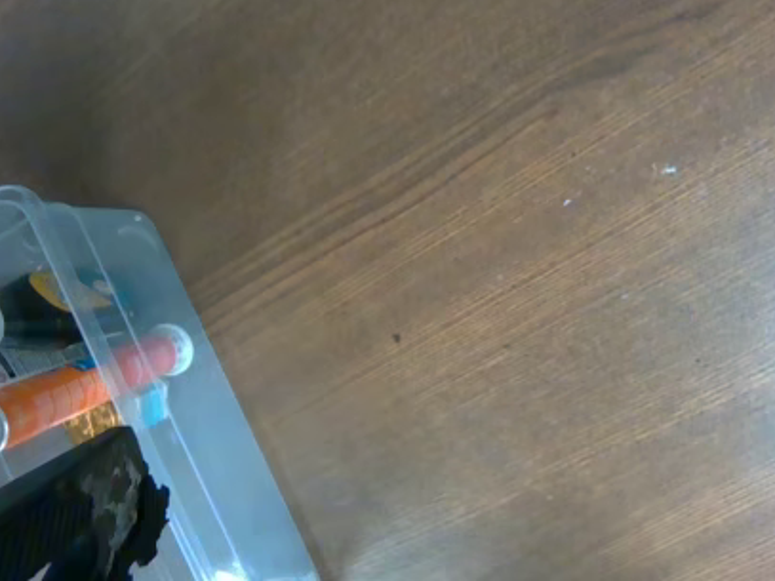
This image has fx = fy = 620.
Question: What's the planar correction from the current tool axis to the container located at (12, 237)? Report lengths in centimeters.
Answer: The sideways and vertical offset from the gripper's axis to the container located at (12, 237) is 24.4 centimeters to the left and 7.4 centimeters down.

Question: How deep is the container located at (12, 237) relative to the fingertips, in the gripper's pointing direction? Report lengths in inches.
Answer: The container located at (12, 237): 9.5 inches.

